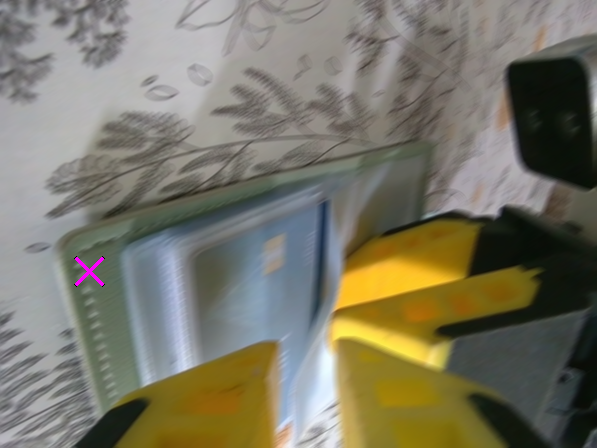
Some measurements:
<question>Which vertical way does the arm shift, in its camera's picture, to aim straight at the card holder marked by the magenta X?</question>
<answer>up</answer>
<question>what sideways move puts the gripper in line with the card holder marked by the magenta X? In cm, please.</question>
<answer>left by 4.7</answer>
